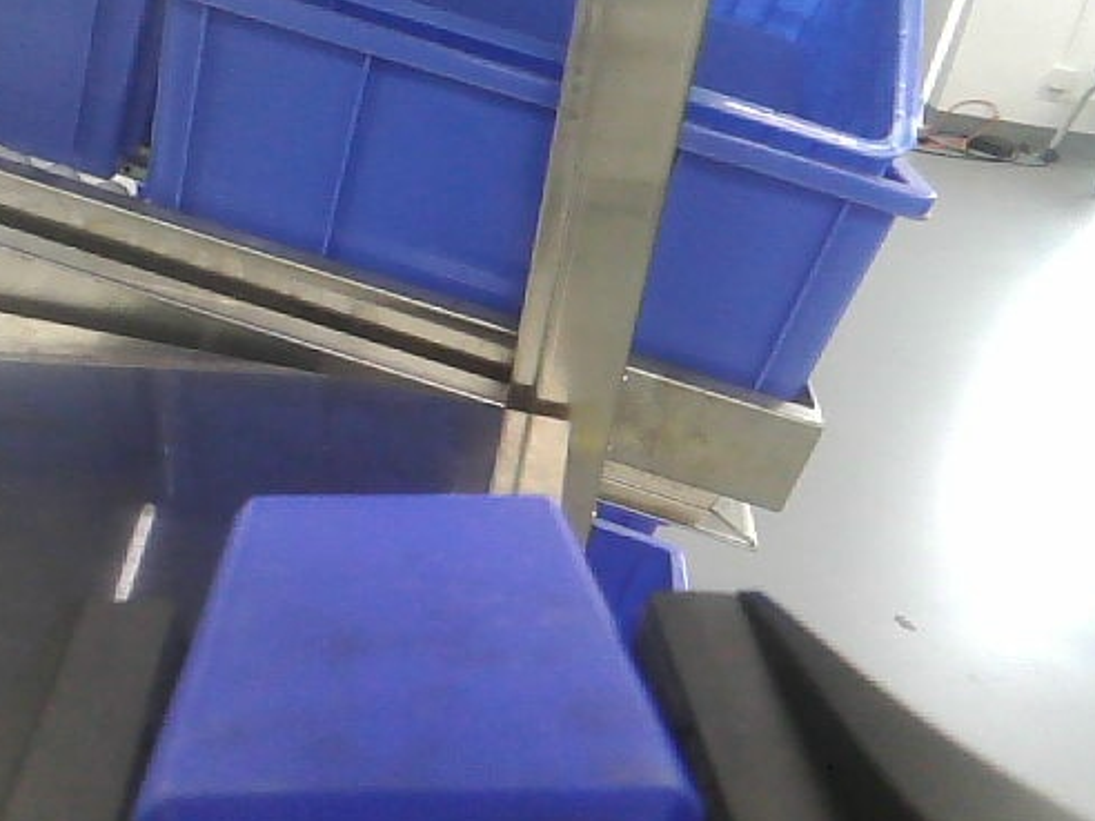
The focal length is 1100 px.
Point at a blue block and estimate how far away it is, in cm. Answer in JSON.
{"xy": [415, 742], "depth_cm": 8.2}
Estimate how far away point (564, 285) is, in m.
0.605
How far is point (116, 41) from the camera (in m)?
0.718
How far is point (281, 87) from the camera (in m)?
0.657
